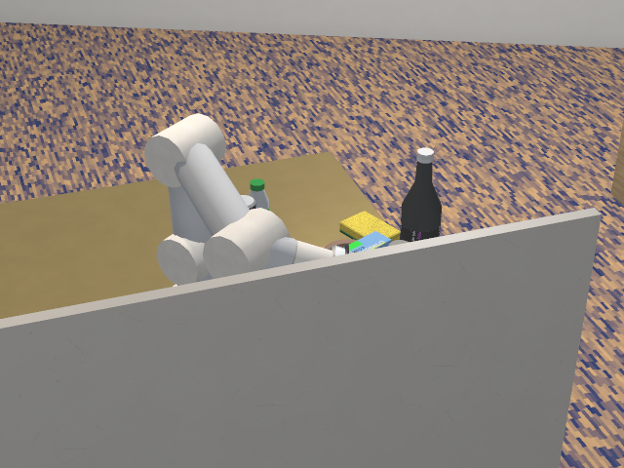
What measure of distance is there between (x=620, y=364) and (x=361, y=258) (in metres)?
1.874

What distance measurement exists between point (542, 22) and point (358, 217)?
9.905ft

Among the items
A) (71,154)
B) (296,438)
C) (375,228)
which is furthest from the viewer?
(71,154)

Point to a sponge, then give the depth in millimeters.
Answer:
(366, 226), 2356 millimeters

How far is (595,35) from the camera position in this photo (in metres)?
5.106

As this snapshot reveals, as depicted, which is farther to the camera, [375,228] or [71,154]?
[71,154]

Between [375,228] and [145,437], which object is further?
[375,228]

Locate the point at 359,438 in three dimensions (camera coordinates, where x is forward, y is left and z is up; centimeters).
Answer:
(167.6, -7.1, -30.6)

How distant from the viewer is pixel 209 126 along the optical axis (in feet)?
6.410

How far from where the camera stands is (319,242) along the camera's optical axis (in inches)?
92.54

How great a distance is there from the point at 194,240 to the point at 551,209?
2151 mm

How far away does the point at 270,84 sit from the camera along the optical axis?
475.8 cm

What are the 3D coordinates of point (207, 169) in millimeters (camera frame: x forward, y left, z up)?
(1872, 175, 109)

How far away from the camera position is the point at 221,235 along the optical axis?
173.5cm

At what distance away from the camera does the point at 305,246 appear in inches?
70.41

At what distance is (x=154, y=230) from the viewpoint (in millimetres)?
2385

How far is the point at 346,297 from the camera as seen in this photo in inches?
60.19

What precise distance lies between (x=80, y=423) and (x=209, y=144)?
0.624m
